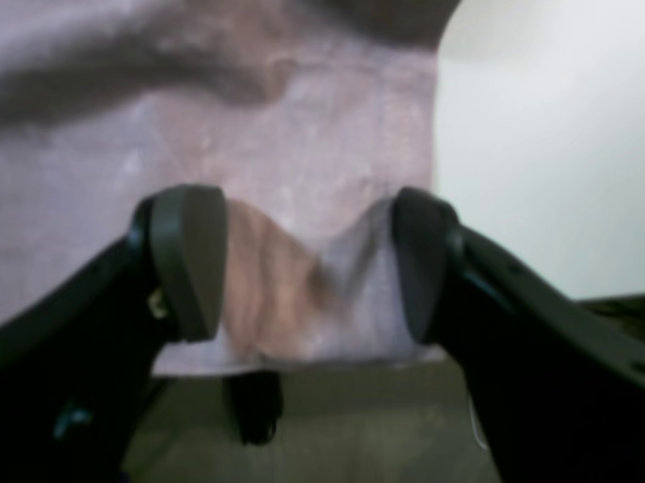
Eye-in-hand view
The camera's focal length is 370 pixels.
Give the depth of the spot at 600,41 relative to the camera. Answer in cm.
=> Around 11.1 cm
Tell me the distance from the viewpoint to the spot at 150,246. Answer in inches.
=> Around 3.0 in
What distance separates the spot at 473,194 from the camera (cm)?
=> Around 11.4 cm
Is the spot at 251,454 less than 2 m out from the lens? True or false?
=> True
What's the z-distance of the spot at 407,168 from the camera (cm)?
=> Around 10.2 cm
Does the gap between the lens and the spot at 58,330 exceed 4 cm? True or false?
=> True
